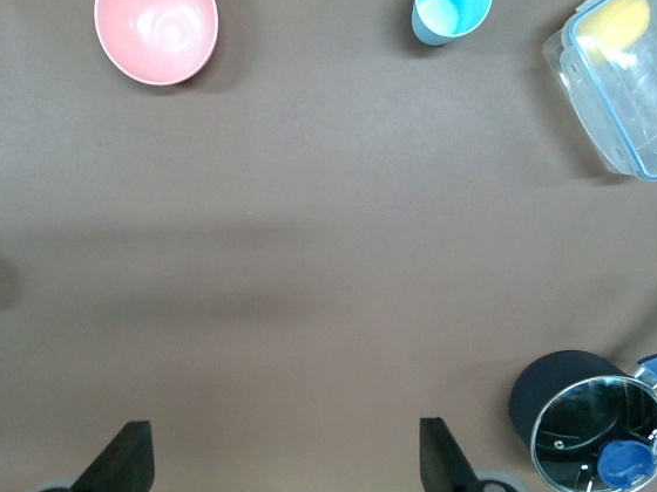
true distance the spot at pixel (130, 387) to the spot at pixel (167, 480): 0.160 meters
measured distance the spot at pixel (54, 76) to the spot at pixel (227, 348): 0.408 meters
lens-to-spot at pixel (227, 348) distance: 0.620 meters
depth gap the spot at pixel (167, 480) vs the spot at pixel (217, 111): 0.104 meters
